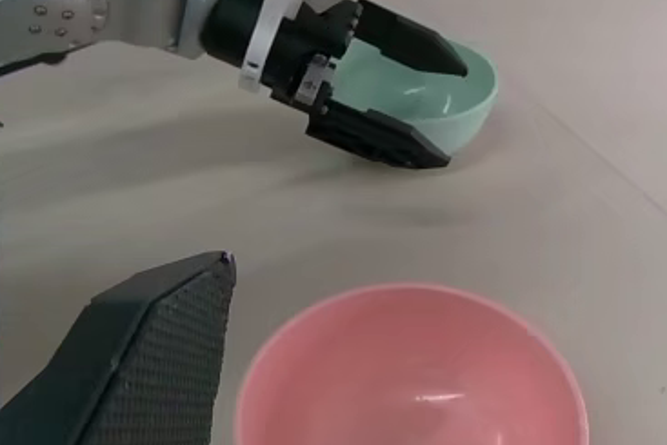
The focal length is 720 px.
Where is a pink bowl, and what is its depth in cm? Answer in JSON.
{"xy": [411, 433], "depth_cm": 31.5}
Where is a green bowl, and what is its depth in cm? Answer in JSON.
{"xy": [446, 98], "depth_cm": 50.4}
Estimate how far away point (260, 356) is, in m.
0.290
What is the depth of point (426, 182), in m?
0.466
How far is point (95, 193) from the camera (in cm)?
43.2
